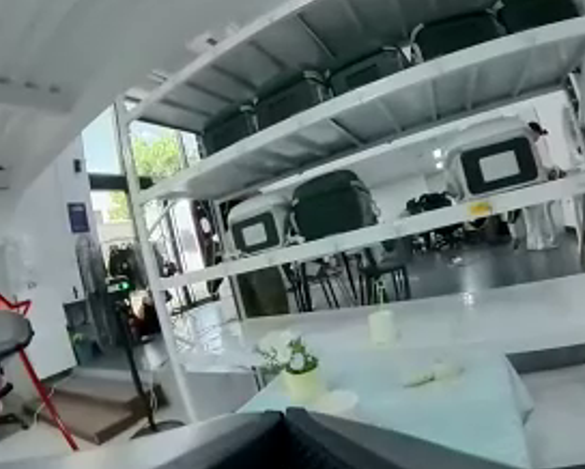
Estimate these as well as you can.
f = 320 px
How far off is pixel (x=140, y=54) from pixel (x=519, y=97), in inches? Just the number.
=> 100.5
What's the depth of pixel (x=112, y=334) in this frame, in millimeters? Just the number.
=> 1885
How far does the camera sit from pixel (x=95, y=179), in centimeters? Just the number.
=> 494.8
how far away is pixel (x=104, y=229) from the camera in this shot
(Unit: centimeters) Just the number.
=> 482.0
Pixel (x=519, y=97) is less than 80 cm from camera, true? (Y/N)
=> N.
